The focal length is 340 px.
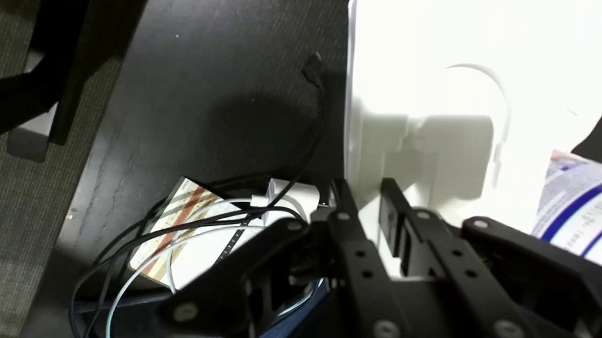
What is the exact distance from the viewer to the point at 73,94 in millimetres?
917

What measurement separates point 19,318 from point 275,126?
50.35 inches

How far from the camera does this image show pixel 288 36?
0.280 metres

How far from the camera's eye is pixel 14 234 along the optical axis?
0.999 m

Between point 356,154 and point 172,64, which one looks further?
point 172,64

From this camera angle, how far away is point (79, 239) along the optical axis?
0.975 ft

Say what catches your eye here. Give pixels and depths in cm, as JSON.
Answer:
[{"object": "box", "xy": [471, 155], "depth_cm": 18.5}]

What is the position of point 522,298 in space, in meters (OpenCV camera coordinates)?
(0.072, 0.042, 0.114)

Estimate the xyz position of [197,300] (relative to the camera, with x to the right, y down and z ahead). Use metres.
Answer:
(-0.026, 0.032, 0.086)

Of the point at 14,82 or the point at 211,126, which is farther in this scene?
the point at 14,82

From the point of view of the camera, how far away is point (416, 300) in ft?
0.292

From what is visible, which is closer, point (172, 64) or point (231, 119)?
point (172, 64)

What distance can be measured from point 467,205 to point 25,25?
1.055 metres

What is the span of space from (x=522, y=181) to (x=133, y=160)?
0.913 ft

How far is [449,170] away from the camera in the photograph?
0.184 metres

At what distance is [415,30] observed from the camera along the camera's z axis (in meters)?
0.162

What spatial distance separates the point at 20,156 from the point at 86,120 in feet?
0.567

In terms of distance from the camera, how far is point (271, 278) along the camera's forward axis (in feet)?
0.344
